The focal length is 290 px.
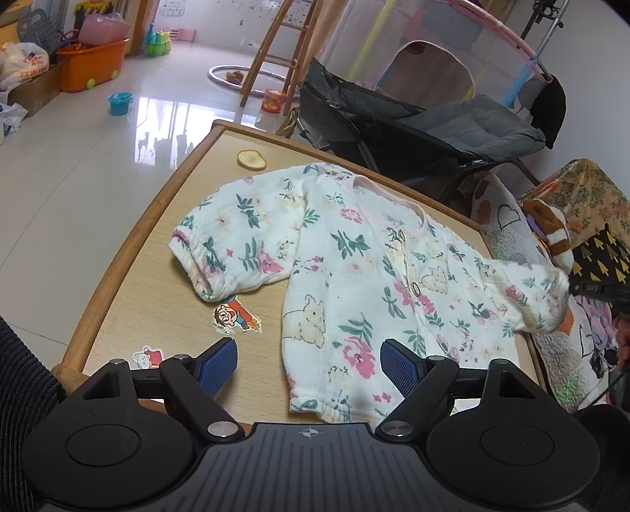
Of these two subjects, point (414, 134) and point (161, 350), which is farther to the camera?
point (414, 134)

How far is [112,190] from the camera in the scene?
80.1 cm

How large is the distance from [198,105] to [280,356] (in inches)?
68.21

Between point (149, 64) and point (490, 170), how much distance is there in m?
2.61

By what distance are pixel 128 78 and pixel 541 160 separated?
276.4 centimetres

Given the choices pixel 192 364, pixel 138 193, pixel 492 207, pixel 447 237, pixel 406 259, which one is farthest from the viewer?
pixel 492 207

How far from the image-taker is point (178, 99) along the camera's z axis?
1408 millimetres

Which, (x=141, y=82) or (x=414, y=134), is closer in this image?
(x=414, y=134)

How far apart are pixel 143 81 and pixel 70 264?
5.363ft

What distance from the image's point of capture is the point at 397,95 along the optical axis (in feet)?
3.86

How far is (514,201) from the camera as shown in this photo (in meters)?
1.06

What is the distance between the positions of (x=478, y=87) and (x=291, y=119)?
0.89m

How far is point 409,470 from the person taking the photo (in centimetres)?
4.5

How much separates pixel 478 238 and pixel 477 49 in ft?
3.65

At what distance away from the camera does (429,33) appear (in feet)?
2.95

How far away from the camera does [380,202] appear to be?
380 mm

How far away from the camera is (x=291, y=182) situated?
1.031 feet

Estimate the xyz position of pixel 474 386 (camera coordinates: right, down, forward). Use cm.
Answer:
(5.6, 3.9, 8.5)

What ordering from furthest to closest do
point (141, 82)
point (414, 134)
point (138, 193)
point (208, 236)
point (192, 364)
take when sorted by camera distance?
1. point (141, 82)
2. point (138, 193)
3. point (414, 134)
4. point (208, 236)
5. point (192, 364)

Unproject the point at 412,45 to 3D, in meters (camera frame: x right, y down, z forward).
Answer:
(0.453, -1.027, 0.966)

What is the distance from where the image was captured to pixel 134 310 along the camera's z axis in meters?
0.17

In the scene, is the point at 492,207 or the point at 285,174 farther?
the point at 492,207

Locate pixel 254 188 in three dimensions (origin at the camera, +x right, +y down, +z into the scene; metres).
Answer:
(-0.057, -0.087, 0.285)
